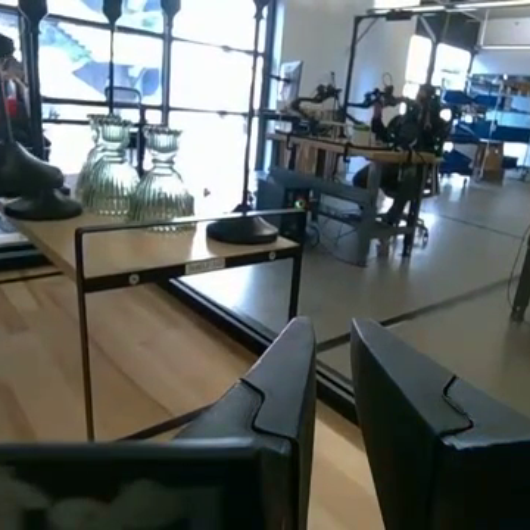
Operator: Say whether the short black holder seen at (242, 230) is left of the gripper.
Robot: Yes
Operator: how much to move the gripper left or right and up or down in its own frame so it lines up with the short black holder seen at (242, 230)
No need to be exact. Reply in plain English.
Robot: Go 6 centimetres left and 7 centimetres down.
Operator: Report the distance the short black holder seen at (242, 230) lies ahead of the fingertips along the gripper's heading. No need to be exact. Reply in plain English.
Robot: 32 centimetres.
